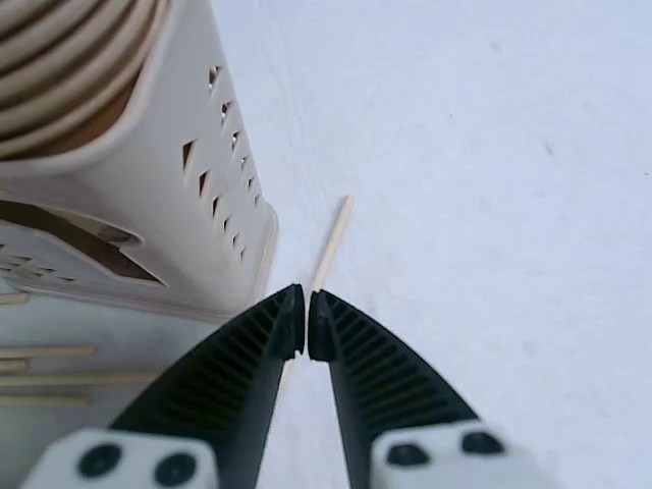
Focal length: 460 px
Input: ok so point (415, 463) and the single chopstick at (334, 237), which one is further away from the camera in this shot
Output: the single chopstick at (334, 237)
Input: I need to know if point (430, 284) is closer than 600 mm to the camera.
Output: yes
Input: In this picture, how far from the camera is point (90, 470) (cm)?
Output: 6.9 cm
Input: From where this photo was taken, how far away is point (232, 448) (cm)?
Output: 7.9 cm
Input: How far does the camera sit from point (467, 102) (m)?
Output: 0.282 m
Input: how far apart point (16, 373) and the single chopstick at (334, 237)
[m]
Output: 0.176 m
